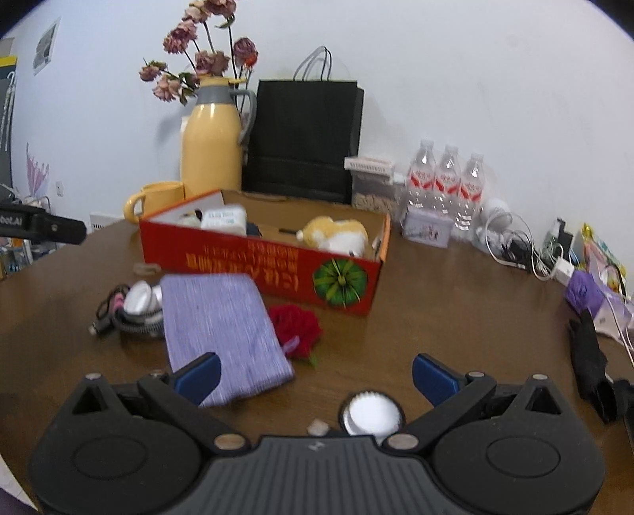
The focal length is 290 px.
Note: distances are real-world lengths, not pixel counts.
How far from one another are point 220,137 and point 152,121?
558 mm

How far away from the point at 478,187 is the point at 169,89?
77.6 cm

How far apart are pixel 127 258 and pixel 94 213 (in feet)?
3.57

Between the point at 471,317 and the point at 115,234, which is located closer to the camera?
the point at 471,317

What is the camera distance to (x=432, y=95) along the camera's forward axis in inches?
22.47

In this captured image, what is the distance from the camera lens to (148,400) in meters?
0.07

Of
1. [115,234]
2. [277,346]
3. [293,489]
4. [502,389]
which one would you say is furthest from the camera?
[115,234]

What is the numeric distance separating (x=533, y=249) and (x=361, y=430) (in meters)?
0.66

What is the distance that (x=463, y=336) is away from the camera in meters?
0.31

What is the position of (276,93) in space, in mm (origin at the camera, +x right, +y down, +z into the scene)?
(-97, -456, 588)

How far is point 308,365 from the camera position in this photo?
0.839 ft

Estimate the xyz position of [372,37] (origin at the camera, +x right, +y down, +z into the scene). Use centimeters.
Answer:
(13.9, -62.8, 53.8)

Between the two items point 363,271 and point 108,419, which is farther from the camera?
point 363,271

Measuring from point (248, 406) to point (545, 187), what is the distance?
0.81 m

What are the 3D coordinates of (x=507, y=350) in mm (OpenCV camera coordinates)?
(228, 78, 295)

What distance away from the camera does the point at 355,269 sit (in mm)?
304

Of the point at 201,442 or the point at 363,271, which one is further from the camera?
the point at 363,271

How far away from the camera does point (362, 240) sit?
424mm

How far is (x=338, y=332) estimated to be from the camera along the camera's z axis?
0.30 meters

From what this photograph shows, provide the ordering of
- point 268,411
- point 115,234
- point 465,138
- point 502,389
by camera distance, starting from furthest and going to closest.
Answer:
point 465,138 > point 115,234 > point 268,411 > point 502,389

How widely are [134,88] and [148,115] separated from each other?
0.16m

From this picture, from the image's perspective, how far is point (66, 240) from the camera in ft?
0.53

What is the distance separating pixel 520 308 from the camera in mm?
395
